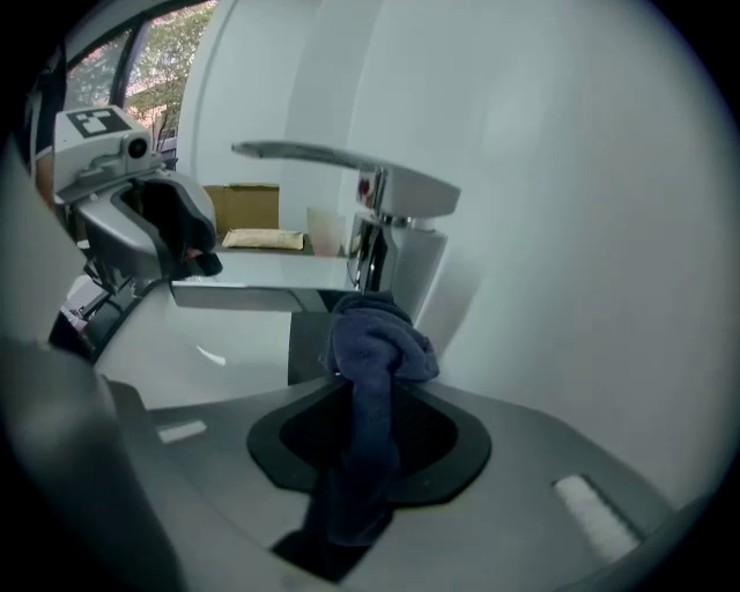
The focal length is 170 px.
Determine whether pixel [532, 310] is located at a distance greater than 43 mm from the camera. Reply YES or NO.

YES

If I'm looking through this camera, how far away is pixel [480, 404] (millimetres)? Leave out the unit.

60

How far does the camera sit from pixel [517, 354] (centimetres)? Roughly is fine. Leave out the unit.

8

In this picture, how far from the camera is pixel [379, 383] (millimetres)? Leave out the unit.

92

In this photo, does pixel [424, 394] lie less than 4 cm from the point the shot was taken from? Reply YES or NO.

NO

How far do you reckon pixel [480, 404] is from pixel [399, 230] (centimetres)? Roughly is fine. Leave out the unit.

8

